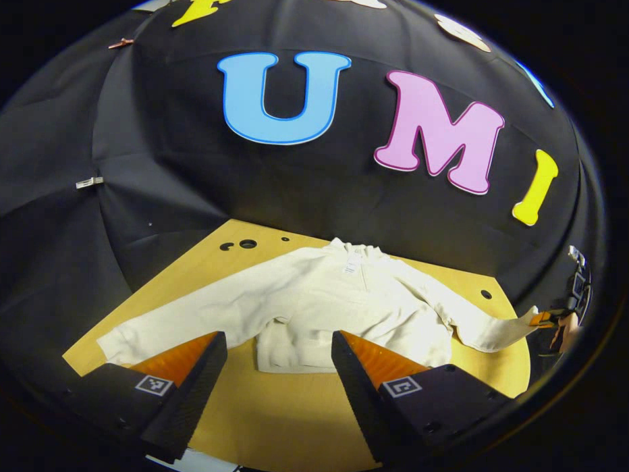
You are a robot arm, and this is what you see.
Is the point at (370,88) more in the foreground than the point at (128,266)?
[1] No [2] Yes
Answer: 2
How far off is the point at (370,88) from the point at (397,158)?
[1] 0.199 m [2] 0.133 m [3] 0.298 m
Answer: 1
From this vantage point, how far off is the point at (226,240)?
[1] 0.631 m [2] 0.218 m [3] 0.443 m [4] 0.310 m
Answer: 1
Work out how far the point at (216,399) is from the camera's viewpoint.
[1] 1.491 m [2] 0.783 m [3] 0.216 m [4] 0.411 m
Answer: 3
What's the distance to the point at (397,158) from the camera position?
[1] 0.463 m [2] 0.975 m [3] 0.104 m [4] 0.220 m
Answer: 1
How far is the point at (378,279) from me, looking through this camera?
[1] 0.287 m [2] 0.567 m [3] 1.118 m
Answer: 2
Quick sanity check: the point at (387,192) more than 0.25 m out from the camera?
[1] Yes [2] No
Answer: 1
